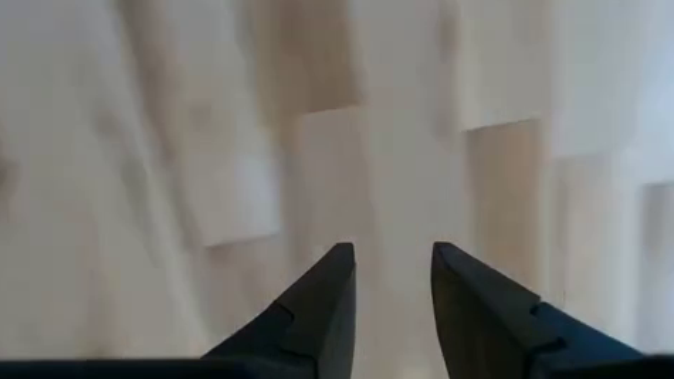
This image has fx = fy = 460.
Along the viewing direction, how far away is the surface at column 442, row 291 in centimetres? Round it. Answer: 9
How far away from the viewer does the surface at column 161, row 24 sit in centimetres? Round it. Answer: 18
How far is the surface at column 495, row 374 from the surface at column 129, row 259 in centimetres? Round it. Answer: 17
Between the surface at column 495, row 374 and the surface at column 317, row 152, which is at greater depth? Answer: surface at column 317, row 152
